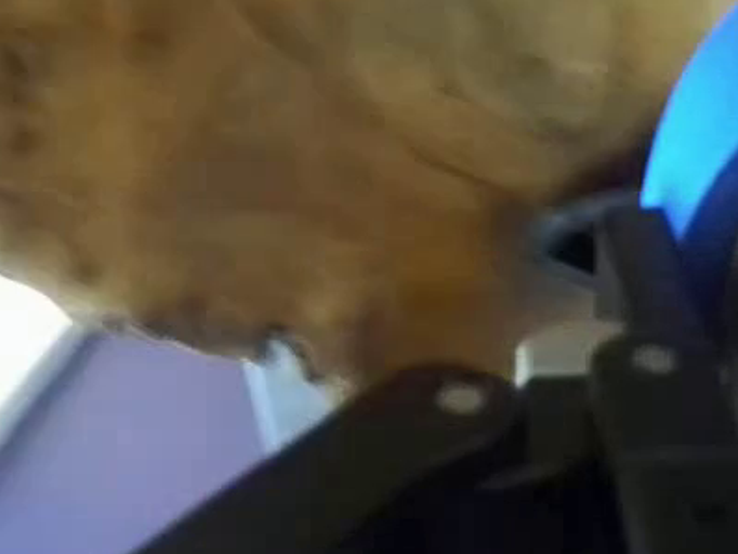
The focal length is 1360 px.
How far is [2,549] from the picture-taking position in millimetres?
667

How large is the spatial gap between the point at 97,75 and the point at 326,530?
0.227 m

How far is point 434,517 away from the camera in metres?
0.114

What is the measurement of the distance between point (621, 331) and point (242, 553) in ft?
0.169

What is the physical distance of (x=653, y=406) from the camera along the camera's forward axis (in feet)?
0.394

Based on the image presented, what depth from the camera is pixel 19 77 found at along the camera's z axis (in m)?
0.308

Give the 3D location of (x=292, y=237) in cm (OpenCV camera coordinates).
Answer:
(-1.8, -1.0, 32.1)

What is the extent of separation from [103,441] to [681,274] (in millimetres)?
618

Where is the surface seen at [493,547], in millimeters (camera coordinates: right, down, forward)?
(11, 24, 123)

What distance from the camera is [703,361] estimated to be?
128mm

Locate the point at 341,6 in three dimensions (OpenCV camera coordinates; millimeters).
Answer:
(-6, -64, 317)

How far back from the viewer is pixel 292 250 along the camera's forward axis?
320 millimetres

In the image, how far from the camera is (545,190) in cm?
31.9

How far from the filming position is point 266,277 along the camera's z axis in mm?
318

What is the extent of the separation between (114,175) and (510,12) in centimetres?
9.9

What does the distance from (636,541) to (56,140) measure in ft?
0.792

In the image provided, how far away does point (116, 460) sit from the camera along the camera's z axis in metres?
0.720
